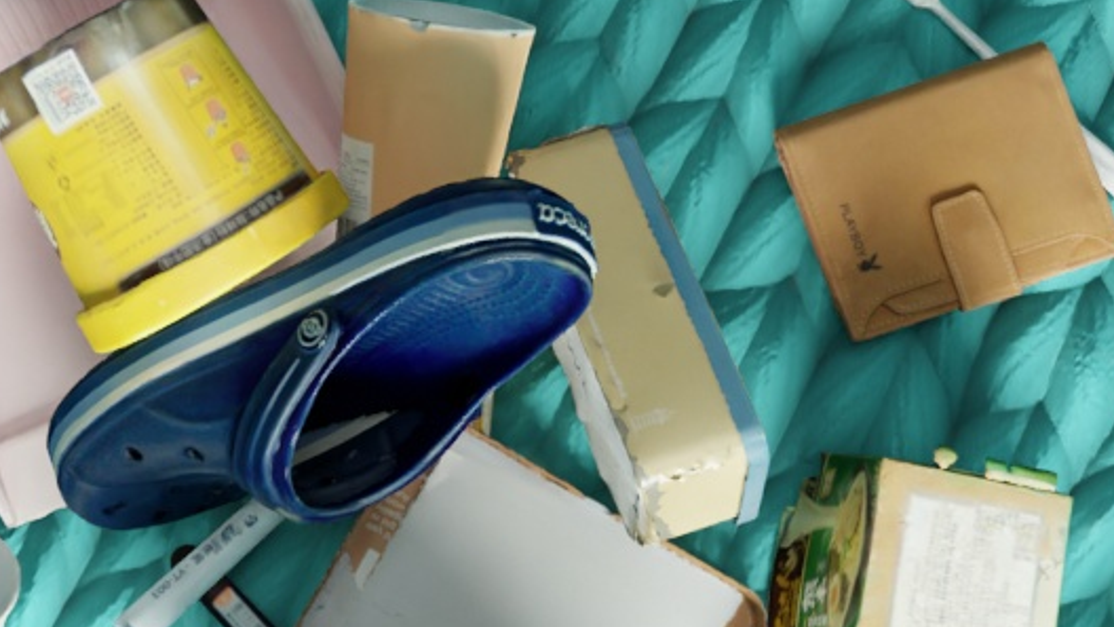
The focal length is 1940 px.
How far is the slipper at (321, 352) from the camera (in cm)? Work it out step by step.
Opposite edges: (71, 512), (592, 237)
Real size parallel to the image plane ≈ 23.3 cm
Size in pixels = √((592 − 71)² + (512 − 237)²) = 589 px
Depth = focal length × real size ÷ size in pixels = 1940 × 23.3 ÷ 589 = 76.7 cm
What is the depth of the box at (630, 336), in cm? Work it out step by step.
Opposite edges: (563, 135), (713, 527)
Real size parallel to the image plane ≈ 17.6 cm
Size in pixels = √((713 − 563)² + (527 − 135)²) = 420 px
Depth = focal length × real size ÷ size in pixels = 1940 × 17.6 ÷ 420 = 81.3 cm
